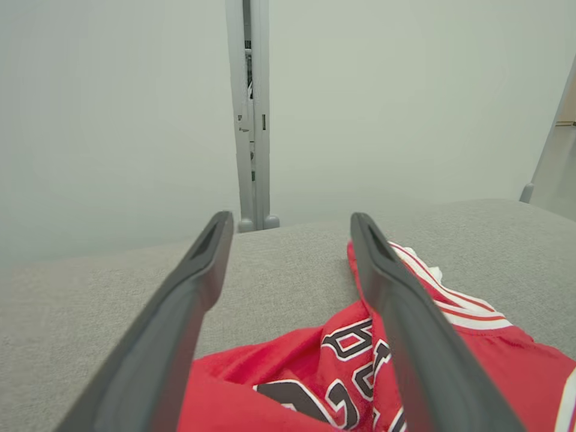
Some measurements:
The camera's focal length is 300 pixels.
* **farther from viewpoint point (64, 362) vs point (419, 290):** point (64, 362)
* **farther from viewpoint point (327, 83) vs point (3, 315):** point (327, 83)
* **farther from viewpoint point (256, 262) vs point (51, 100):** point (51, 100)
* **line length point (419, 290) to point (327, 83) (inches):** 27
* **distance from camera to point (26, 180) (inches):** 22
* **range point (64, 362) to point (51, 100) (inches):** 20
